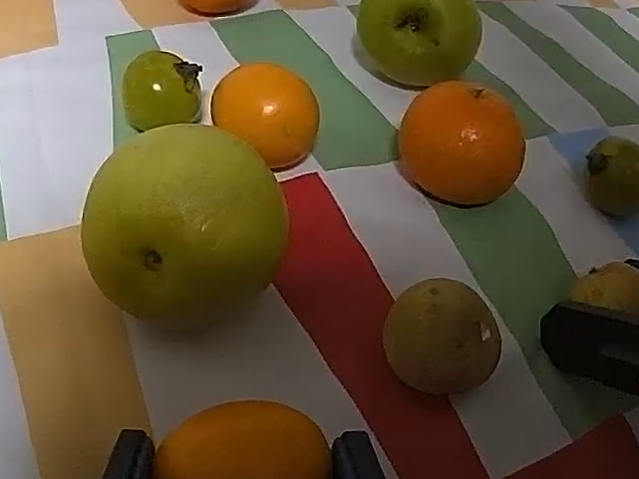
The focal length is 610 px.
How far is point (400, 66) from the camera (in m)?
0.22
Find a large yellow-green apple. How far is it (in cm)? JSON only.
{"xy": [185, 215], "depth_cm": 12.8}
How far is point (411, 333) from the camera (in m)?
0.14
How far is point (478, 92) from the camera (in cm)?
17.2
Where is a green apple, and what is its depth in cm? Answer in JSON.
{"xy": [418, 27], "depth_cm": 20.6}
